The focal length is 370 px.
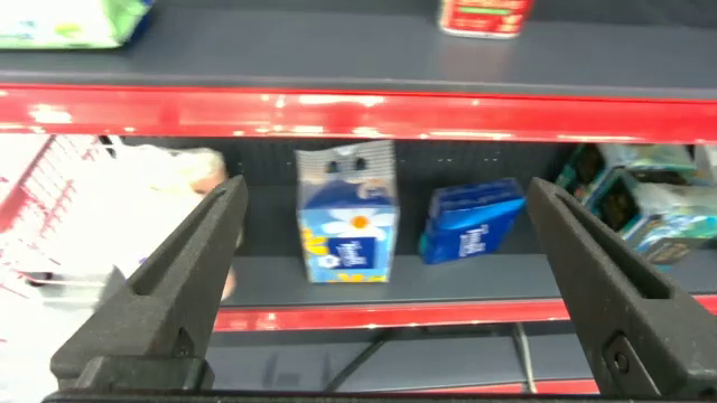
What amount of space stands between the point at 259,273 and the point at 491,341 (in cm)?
64.3

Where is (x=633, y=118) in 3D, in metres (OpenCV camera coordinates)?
(0.238, -0.073, 0.321)

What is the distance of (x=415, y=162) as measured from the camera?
2.467 feet

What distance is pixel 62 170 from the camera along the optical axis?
1.978ft

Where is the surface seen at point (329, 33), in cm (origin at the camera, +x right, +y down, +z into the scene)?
(-2.9, -16.8, 36.5)

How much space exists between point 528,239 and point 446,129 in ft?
1.604

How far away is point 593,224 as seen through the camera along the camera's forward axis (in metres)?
0.102

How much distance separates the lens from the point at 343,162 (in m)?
0.498

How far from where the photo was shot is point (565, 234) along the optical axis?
0.106 m

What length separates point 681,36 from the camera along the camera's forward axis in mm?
400

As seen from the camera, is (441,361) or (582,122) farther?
(441,361)

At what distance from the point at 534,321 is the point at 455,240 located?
1.774ft

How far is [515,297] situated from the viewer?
24.84 inches

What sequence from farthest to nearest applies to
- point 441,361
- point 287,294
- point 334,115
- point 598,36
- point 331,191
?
point 441,361 → point 287,294 → point 331,191 → point 598,36 → point 334,115

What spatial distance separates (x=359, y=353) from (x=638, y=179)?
0.697 meters

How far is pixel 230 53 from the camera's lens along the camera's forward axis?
0.327m

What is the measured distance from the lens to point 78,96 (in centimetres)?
29.4

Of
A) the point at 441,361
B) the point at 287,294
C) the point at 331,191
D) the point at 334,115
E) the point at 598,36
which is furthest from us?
the point at 441,361

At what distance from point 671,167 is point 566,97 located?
393 millimetres

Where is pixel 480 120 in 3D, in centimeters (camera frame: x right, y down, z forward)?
(10.2, -6.9, 31.1)

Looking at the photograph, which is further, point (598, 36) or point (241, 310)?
point (241, 310)

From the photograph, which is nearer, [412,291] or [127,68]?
[127,68]

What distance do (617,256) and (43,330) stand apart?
135.5 cm
